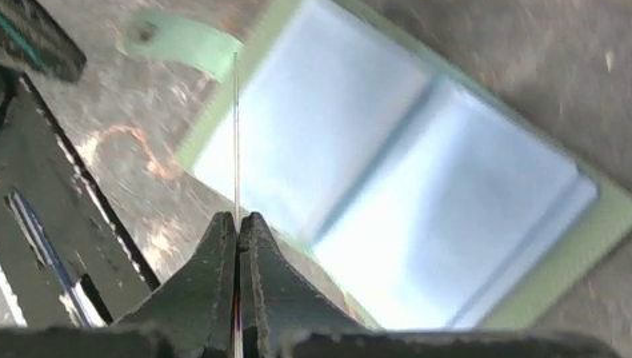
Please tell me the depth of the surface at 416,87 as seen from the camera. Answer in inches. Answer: around 9.2 in
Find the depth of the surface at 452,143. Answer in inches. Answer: around 9.0 in
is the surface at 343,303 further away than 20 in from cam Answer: no
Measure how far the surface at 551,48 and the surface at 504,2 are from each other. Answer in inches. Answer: around 1.0 in
